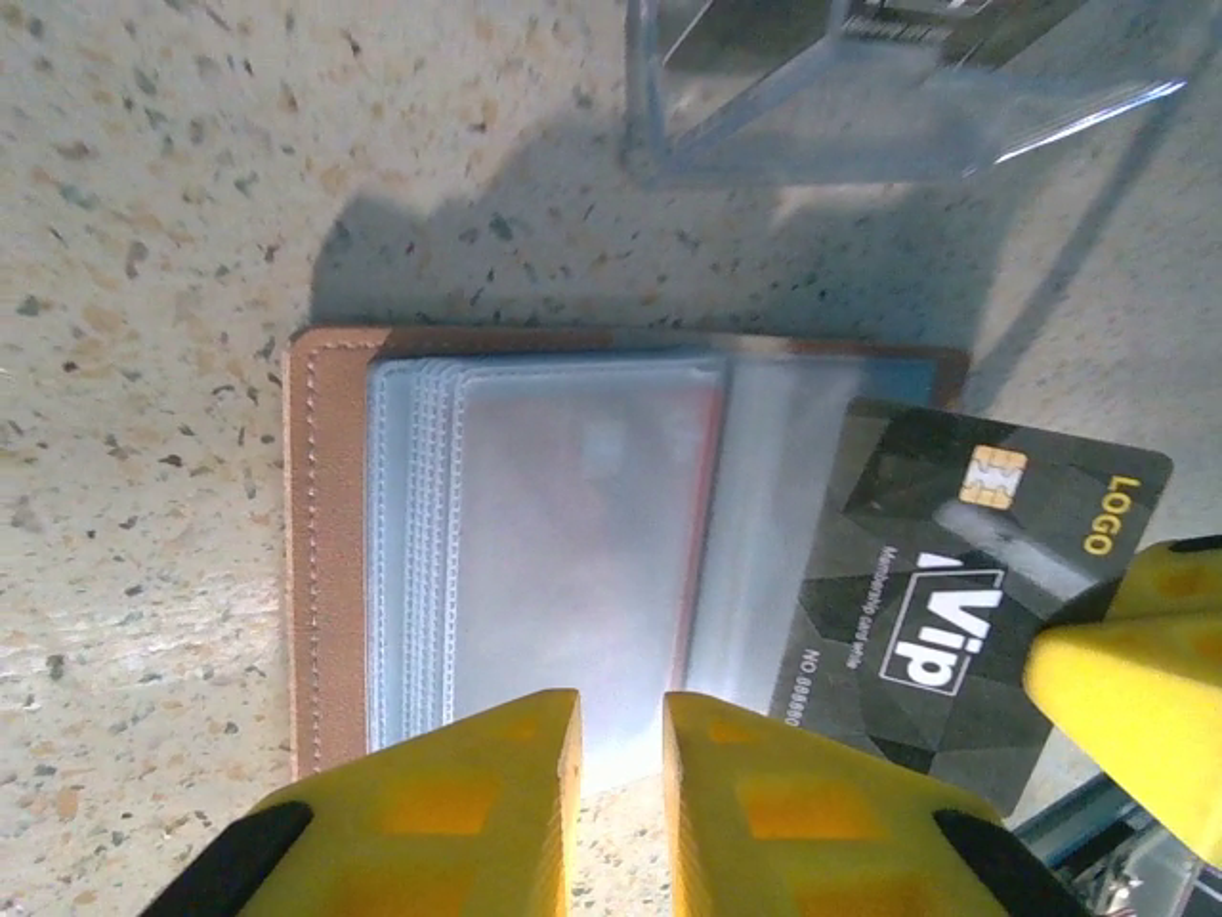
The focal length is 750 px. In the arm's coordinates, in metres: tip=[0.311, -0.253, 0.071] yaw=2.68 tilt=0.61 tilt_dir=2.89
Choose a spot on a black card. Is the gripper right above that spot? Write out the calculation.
Black card: pixel (955, 593)
Spot straight below the gripper: (474, 582)
Gap right in the image ≈ 0.082 m
Gap up in the image ≈ -0.010 m
Image right, in the arm's axes = (cos(yaw), sin(yaw)) = (cos(2.68), sin(2.68)) = (-0.895, 0.445)
Image up, in the arm's axes = (-sin(yaw), cos(yaw)) = (-0.445, -0.895)
Move = gap right × image right + gap up × image up = 0.082 × (-0.895, 0.445) + (-0.010) × (-0.445, -0.895) = (-0.069, 0.045) m
Target = tip + move = (0.311, -0.253) + (-0.069, 0.045) = (0.242, -0.208) m
Distance to move = √((-0.069)² + 0.045²) = 0.082 m
Lined up (within 0.02 m)? 0.082 ≥ 0.02, so no
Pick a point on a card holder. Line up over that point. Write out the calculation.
Card holder: pixel (325, 554)
Spot straight below the gripper: (474, 582)
Gap right in the image ≈ -0.022 m
Gap up in the image ≈ 0.008 m
Image right, in the arm's axes = (cos(yaw), sin(yaw)) = (cos(2.68), sin(2.68)) = (-0.895, 0.445)
Image up, in the arm's axes = (-sin(yaw), cos(yaw)) = (-0.445, -0.895)
Move = gap right × image right + gap up × image up = -0.022 × (-0.895, 0.445) + 0.008 × (-0.445, -0.895) = (0.016, -0.017) m
Target = tip + move = (0.311, -0.253) + (0.016, -0.017) = (0.327, -0.270) m
Distance to move = √(0.016² + (-0.017)²) = 0.023 m
Lined up already (within 0.02 m)? 0.023 ≥ 0.02, so no
